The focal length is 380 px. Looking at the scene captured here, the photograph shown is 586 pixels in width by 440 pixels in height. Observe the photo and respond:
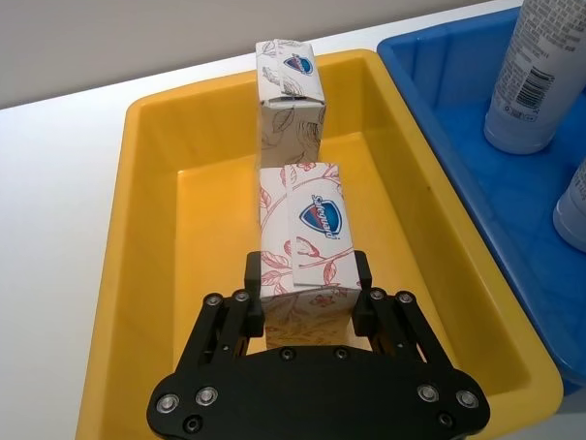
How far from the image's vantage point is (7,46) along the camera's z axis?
12.89 inches

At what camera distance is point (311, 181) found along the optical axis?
0.537ft

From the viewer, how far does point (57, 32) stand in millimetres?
328

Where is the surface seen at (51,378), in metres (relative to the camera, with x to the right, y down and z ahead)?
(-0.148, 0.098, 0.231)

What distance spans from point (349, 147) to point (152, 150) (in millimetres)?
151

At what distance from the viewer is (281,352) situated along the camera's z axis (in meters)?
0.11

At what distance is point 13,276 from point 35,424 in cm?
11.1

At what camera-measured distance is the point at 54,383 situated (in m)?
0.23

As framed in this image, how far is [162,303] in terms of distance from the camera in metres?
0.23

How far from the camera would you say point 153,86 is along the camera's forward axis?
1.242ft

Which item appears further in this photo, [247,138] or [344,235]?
[247,138]

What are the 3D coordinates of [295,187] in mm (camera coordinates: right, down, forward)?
(1, -14, 162)

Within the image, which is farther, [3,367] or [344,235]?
[3,367]

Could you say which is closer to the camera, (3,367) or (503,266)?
(503,266)

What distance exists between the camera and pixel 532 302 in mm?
155

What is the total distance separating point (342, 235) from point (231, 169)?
0.592 feet

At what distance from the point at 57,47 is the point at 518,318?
403 mm
